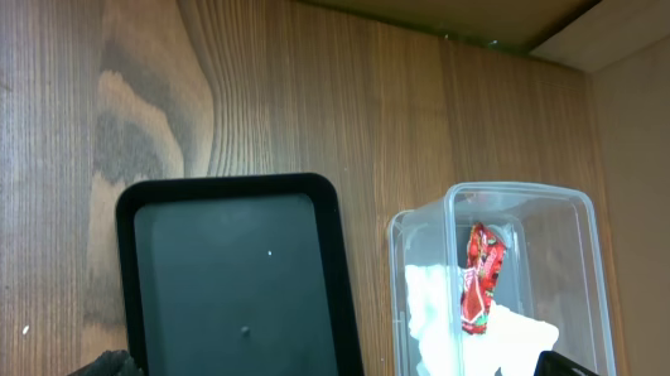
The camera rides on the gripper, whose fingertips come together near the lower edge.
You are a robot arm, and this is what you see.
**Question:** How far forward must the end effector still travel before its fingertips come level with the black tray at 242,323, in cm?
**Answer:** Looks like 22.5 cm.

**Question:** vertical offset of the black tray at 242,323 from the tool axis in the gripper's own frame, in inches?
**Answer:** Go 6.7 in down.

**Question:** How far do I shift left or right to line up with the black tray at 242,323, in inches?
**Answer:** My estimate is 3.4 in to the left.

